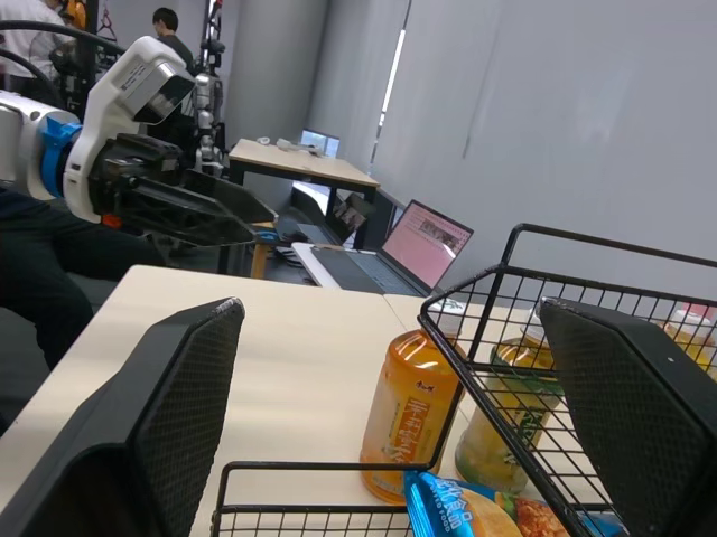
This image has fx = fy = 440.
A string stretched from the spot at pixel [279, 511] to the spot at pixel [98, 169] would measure 0.22 metres.
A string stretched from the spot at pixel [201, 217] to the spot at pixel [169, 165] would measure 0.05 metres.
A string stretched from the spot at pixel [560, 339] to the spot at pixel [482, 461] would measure 0.29 metres.
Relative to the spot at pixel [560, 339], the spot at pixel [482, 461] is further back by 0.25 metres.
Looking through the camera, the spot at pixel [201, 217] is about 0.26 metres away.
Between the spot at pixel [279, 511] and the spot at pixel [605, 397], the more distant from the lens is the spot at pixel [279, 511].
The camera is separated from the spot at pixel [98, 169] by 0.25 metres.
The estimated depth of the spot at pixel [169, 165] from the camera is 0.27 metres.
